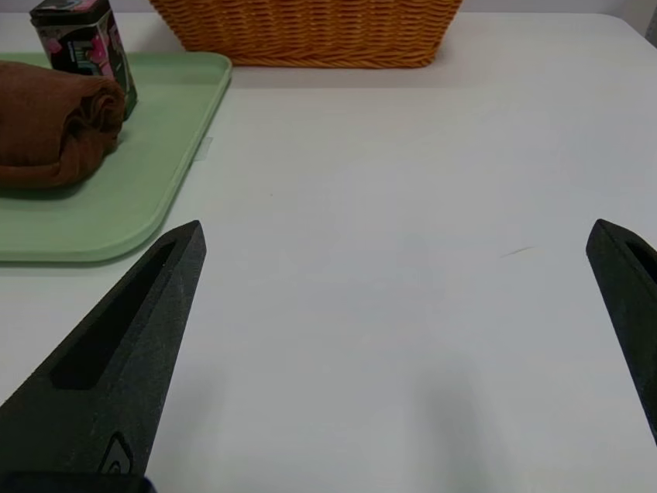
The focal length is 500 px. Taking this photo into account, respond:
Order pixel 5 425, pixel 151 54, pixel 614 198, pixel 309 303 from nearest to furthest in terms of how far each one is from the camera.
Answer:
pixel 5 425, pixel 309 303, pixel 614 198, pixel 151 54

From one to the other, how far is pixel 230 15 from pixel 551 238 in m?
0.314

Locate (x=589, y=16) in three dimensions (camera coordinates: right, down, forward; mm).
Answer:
(288, -253, 544)

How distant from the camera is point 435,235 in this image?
10.82 inches

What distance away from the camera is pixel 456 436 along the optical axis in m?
0.188

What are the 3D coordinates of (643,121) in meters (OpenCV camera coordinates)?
(0.236, -0.094, 0.365)

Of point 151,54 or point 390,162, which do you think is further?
point 151,54

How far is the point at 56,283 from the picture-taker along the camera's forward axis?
25.7cm

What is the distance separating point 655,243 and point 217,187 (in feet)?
0.833

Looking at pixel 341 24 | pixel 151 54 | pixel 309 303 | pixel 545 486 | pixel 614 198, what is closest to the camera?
pixel 545 486

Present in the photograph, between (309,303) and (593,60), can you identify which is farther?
(593,60)

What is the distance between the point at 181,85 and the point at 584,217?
32.1 cm

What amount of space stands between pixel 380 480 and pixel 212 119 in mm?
291

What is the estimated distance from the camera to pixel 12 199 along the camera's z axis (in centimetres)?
30.9

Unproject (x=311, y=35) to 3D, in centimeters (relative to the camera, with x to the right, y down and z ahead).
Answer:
(-1.4, -17.9, 43.2)

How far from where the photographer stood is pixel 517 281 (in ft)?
0.808

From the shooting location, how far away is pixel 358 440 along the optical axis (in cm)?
18.9

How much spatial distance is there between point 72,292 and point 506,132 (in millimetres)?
293

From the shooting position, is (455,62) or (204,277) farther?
(455,62)

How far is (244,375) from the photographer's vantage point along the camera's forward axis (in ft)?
0.699

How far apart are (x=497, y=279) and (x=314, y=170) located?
0.138 metres

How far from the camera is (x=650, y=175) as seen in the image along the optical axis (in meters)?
0.313

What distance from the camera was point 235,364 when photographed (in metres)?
0.217
